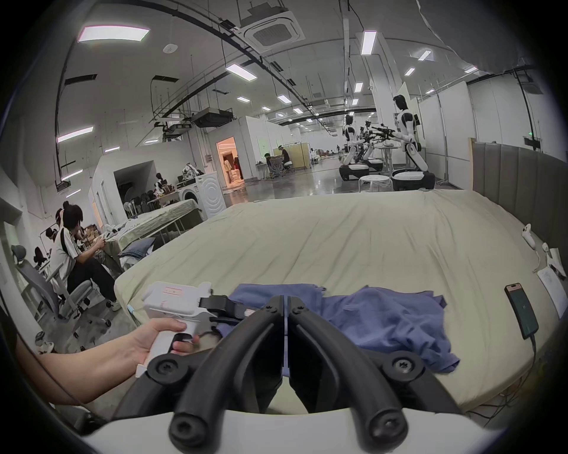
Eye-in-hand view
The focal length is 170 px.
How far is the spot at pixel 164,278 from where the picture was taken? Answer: Its depth is about 51.2 cm.
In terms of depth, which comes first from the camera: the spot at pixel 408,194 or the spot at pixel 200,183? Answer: That would be the spot at pixel 408,194.
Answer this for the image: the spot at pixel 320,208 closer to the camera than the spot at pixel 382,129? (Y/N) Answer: Y
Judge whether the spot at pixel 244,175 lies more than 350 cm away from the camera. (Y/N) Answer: Y
